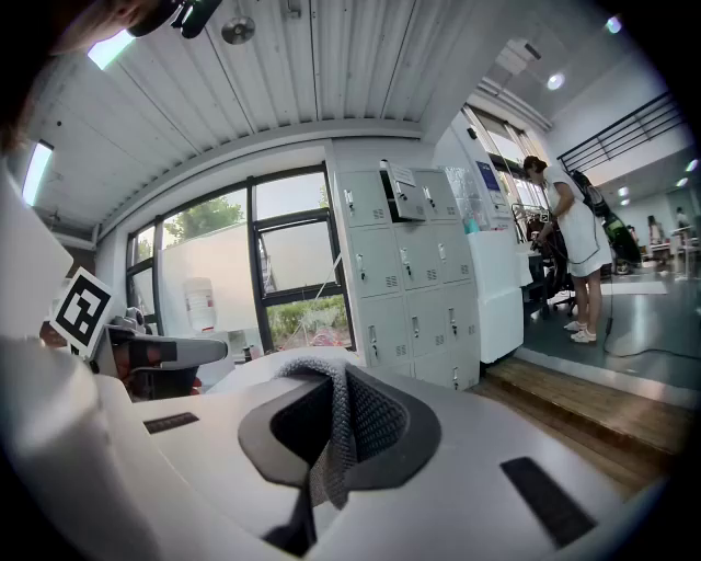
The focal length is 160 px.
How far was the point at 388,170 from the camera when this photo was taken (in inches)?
38.74

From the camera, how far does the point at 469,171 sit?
126.5cm

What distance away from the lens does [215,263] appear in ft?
5.429

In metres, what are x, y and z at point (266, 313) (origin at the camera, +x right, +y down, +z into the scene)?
(-0.900, 0.334, 1.669)

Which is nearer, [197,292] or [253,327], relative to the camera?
[197,292]

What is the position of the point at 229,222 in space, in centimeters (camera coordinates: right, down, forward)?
(-146.7, -73.4, 169.4)

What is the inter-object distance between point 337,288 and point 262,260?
0.912m

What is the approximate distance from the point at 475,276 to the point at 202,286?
2194 mm

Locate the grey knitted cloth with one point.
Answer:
(341, 431)

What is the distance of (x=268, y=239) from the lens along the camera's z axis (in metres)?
1.755

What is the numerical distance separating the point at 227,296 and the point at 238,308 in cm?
20.2

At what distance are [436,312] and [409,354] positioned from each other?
32.9cm

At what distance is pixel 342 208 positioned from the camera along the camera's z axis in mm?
1024

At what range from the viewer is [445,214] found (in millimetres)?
1086

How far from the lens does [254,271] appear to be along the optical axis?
1.600 m

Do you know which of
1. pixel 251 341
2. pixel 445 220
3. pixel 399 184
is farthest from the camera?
pixel 251 341

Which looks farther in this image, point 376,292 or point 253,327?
point 253,327

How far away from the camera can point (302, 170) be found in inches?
70.65
